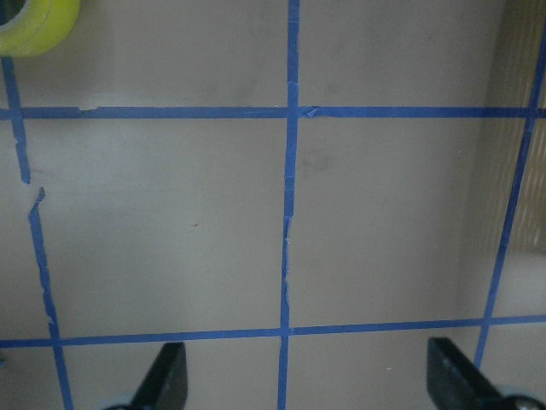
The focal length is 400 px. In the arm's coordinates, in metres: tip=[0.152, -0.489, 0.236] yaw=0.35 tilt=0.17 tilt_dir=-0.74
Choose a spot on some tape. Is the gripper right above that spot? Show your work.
Tape: pixel (40, 25)
Spot straight below the gripper: (268, 203)
Error right in the image ≈ -0.165 m
Error up in the image ≈ 0.157 m
Image right, in the arm's axes = (cos(yaw), sin(yaw)) = (cos(0.35), sin(0.35)) = (0.939, 0.343)
Image up, in the arm's axes = (-sin(yaw), cos(yaw)) = (-0.343, 0.939)
Move = error right * image right + error up * image up = -0.165 * (0.939, 0.343) + 0.157 * (-0.343, 0.939) = (-0.209, 0.091) m
Goal = tip + move = (0.152, -0.489) + (-0.209, 0.091) = (-0.057, -0.398) m
Distance to move = sqrt((-0.209)^2 + 0.091^2) = 0.228 m
Lined up (within 0.02 m)? 0.228 >= 0.02, so no
